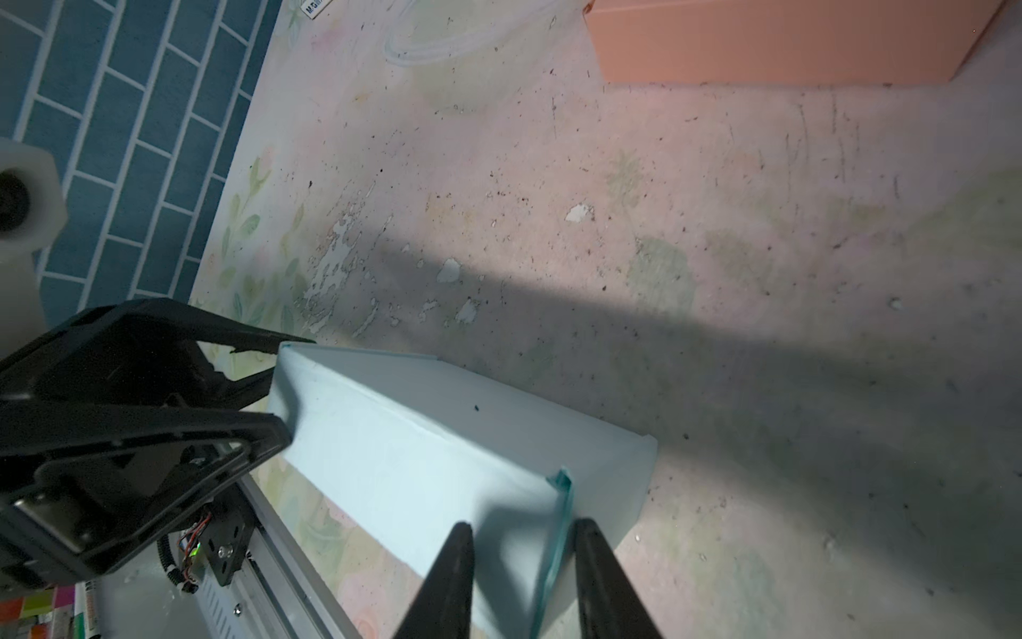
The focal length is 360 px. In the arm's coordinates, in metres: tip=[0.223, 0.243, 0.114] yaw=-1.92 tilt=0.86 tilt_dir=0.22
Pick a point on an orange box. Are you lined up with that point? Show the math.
Orange box: at (658, 41)
Going straight down, the gripper lands at: (516, 540)
Gap right in the image ≈ 0.039 m
Gap up in the image ≈ 0.198 m
Image right, in the arm's axes = (cos(yaw), sin(yaw)) = (cos(-1.92), sin(-1.92)) = (-0.342, -0.940)
Image up, in the arm's axes = (-sin(yaw), cos(yaw)) = (0.940, -0.342)
Move = gap right × image right + gap up × image up = 0.039 × (-0.342, -0.940) + 0.198 × (0.940, -0.342) = (0.173, -0.104) m
Goal = tip + move = (0.223, 0.243) + (0.173, -0.104) = (0.396, 0.139) m
Distance to move = √(0.173² + (-0.104)²) = 0.202 m
Lined up (within 0.02 m)? 0.202 ≥ 0.02, so no
